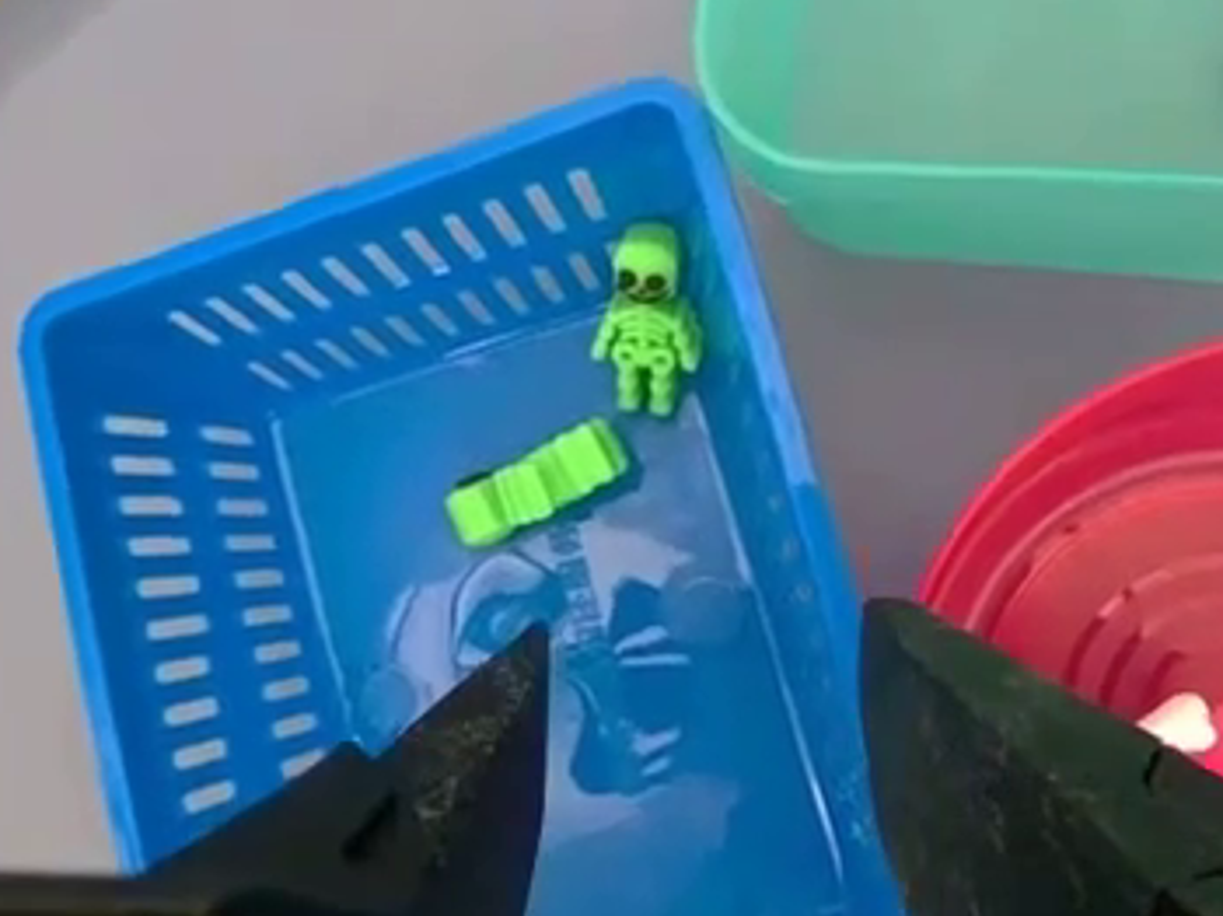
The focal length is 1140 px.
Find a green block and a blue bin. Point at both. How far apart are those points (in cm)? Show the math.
Green block: at (536, 477), depth ≈ 19.8 cm
Blue bin: at (197, 568), depth ≈ 19.9 cm
Offset across the image ≈ 6.2 cm
Depth offset = 19.9 − 19.8 = 0.1 cm
Total distance = √(offset across the image² + depth offset²) = √(6.2² + 0.1²) = 6.2 cm
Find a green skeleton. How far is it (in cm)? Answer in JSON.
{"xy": [651, 312], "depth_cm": 19.2}
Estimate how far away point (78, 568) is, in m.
0.174
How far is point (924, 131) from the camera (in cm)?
20.8
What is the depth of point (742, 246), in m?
0.156
